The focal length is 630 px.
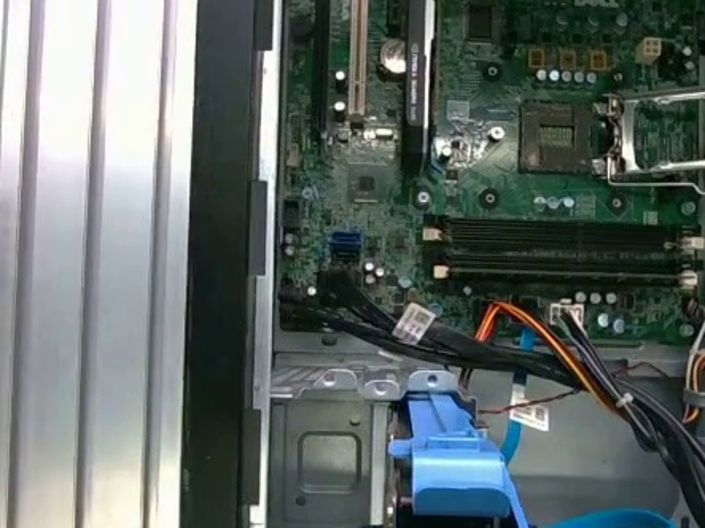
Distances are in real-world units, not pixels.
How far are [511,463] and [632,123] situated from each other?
0.213 meters

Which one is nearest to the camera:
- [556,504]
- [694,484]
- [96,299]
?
[694,484]

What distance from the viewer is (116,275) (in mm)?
390

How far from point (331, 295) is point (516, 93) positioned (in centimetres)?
16.3

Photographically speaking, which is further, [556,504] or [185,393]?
[556,504]

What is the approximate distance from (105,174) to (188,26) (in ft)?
0.339

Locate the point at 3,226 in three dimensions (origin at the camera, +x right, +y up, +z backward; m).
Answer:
(-0.208, 0.022, -0.396)

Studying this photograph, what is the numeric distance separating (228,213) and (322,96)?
175 mm

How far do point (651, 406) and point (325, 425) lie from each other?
0.594ft

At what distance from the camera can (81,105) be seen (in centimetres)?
40.1

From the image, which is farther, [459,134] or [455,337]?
[459,134]

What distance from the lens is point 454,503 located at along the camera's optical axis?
0.114 metres

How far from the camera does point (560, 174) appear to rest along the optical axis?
1.194ft

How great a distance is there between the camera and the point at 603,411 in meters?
0.369

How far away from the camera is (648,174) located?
354mm

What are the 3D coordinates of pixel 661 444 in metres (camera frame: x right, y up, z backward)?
(0.148, -0.086, -0.286)

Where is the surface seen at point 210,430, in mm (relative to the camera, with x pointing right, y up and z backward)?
(-45, -54, -204)

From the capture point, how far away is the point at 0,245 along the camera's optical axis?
1.296ft

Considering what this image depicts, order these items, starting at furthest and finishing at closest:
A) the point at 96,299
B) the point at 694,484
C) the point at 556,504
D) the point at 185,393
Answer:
the point at 96,299, the point at 556,504, the point at 694,484, the point at 185,393

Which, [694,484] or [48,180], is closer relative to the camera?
[694,484]

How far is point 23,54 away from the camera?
40.6 cm

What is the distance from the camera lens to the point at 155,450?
1.242ft

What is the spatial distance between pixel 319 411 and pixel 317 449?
0.074 ft
